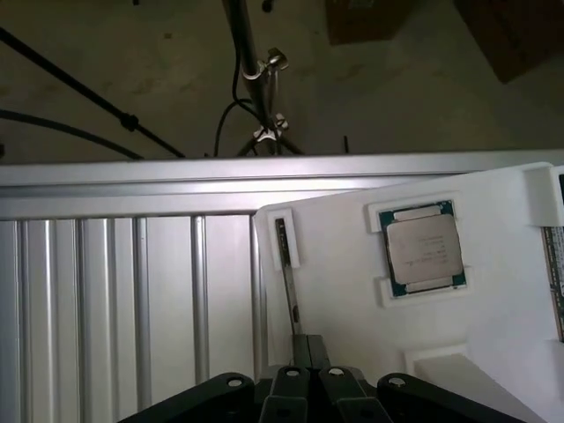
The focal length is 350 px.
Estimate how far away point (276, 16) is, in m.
1.089
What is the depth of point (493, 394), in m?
0.165
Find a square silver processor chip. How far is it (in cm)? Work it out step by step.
Pixel: (424, 244)
Opposite edges: (390, 254), (459, 243)
Size in the image = sqrt((459 - 390)^2 + (254 - 243)^2) = 70 px
Physical size: about 4.2 cm
Depth = focal length * physical size / size in the image = 350 * 4.2 / 70 = 21.0 cm
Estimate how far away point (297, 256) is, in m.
0.201
